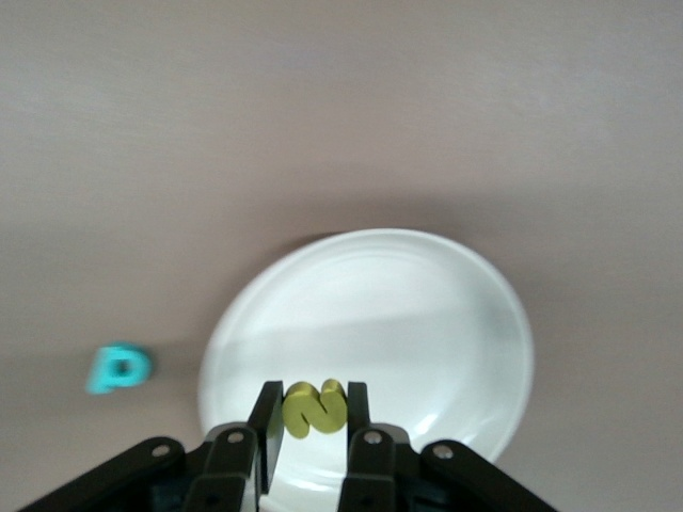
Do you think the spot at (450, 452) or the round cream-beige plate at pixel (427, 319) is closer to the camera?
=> The spot at (450, 452) is closer.
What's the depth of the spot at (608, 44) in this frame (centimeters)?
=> Looks like 24.4 cm.
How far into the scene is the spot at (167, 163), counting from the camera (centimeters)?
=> The depth is 22.1 cm.
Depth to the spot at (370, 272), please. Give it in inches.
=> I'd say 9.7 in.
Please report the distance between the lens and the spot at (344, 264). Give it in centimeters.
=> 24.2 cm or so.
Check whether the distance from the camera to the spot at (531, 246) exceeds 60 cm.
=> No
